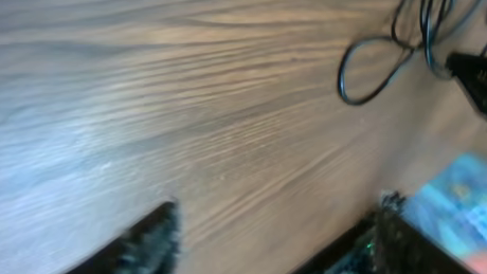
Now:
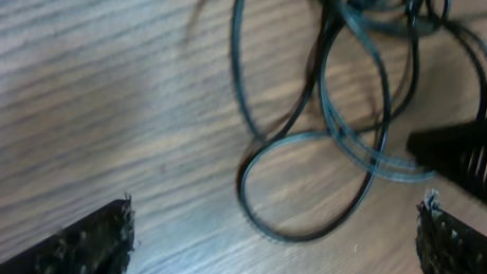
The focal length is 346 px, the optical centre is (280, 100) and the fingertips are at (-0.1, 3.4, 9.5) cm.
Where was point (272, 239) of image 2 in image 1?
[339, 100]
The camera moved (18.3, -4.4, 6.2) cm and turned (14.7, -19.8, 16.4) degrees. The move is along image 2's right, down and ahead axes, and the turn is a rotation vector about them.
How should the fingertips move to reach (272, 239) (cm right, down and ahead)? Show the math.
Match in image 1: (339, 100)
Lens distortion: small
Without the rotation = (339, 100) rotated by (-14.7, 19.8, -16.4) degrees = (489, 158)
Parallax in x = 489 - 272 = 217 px
Pixels from centre = 489 - 280 = 209 px
Depth = (focal length × move right - pixels from centre × move ahead) / parallax = (346 × 18.3 - 209 × 6.2) / 217 = (6331.8 - 1295.8) / 217 = 5036 / 217 = 23.2 cm
Right of the camera = (x - centre x) × depth / focal length = (272 - 280) × 23.2 / 346 = -0.5 cm
Down from the camera = (y - centre y) × depth / focal length = (239 - 100) × 23.2 / 346 = 9.3 cm
From the fingertips = (right, down, depth) - fingertips = (-0.5, 9.3, 23.2) - (-0.1, 3.4, 9.5) = (-0.4, 5.9, 13.7) cm
If I closed now, would that point be between the fingertips? no
